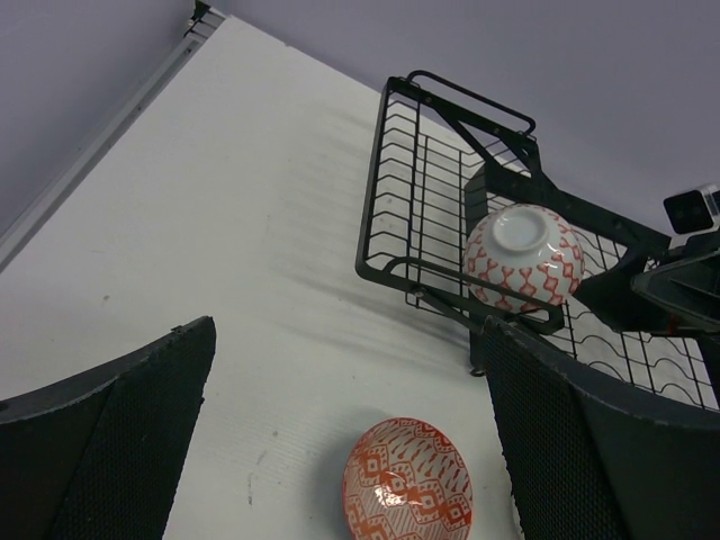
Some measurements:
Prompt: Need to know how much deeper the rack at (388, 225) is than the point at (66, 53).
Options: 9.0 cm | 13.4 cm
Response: 13.4 cm

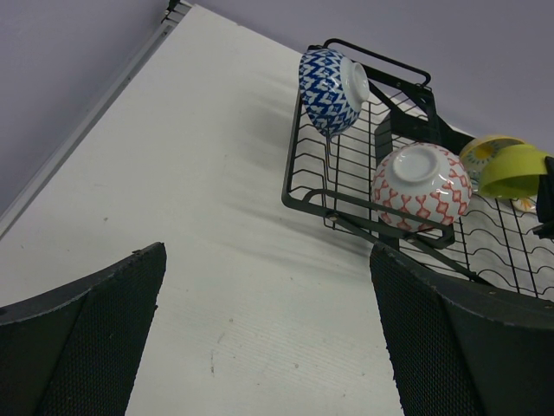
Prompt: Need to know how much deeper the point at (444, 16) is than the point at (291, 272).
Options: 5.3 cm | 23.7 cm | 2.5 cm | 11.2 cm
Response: 11.2 cm

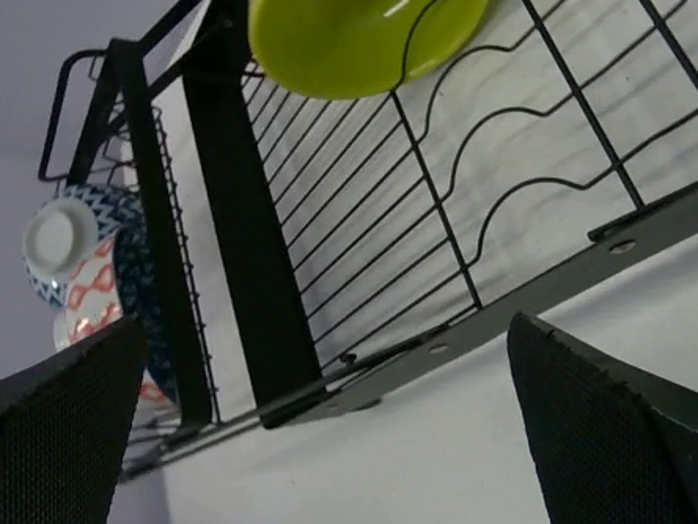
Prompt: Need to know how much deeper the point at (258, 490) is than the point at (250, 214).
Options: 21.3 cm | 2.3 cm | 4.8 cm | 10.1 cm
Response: 10.1 cm

